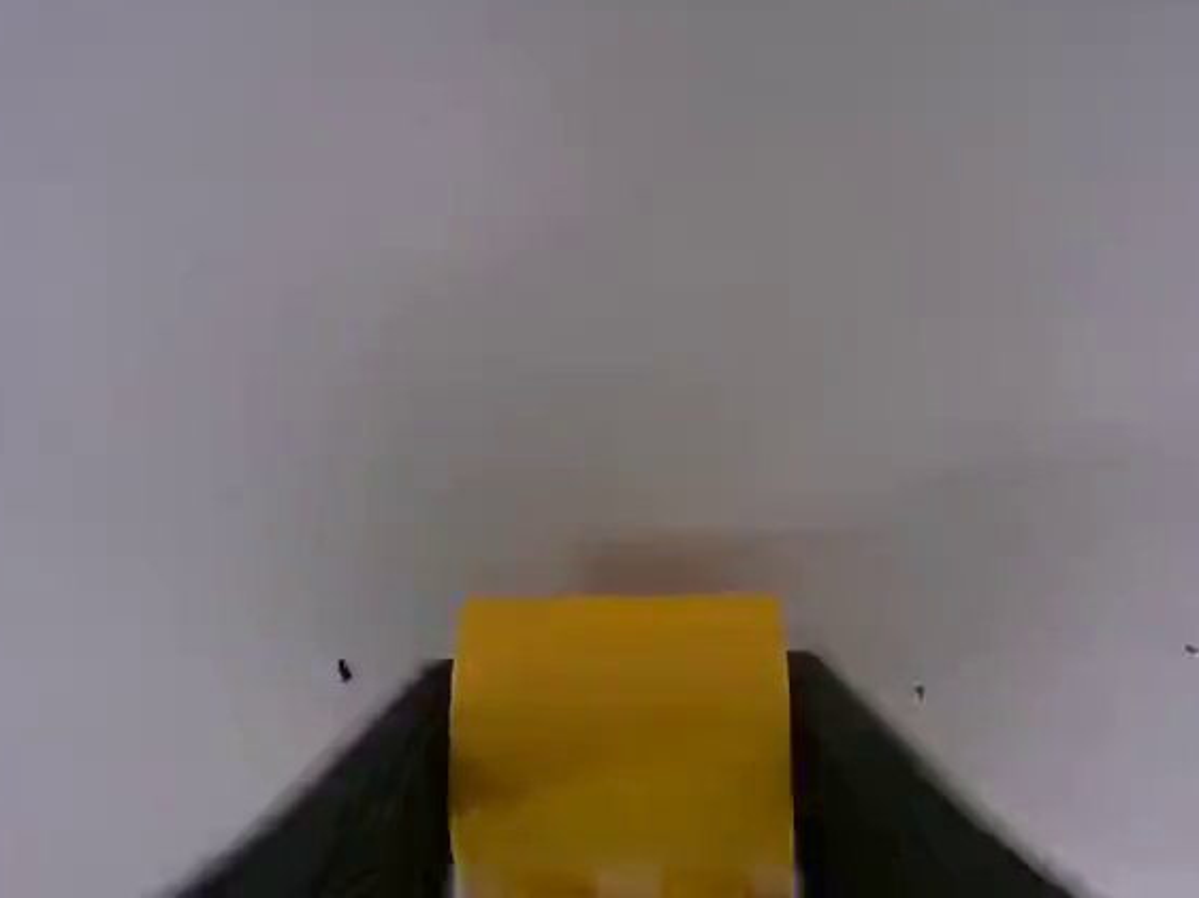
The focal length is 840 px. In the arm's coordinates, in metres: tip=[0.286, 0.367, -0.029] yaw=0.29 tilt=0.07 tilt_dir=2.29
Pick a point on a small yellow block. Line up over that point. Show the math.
Small yellow block: pixel (619, 751)
Where the gripper would land: (627, 702)
Gap right in the image ≈ 0.000 m
Gap up in the image ≈ 0.009 m, after correcting for the viewing angle (in raw pixels, the point is below the landing spot)
Image right, in the arm's axes = (cos(yaw), sin(yaw)) = (cos(0.29), sin(0.29)) = (0.958, 0.286)
Image up, in the arm's axes = (-sin(yaw), cos(yaw)) = (-0.286, 0.958)
Move = gap right × image right + gap up × image up = 0.000 × (0.958, 0.286) + 0.009 × (-0.286, 0.958) = (-0.003, 0.009) m
New position = tip + move = (0.286, 0.367) + (-0.003, 0.009) = (0.283, 0.376) m
Length of the move = √((-0.003)² + 0.009²) = 0.009 m
Lined up to begin with (within 0.02 m)? 0.009 < 0.02, so yes
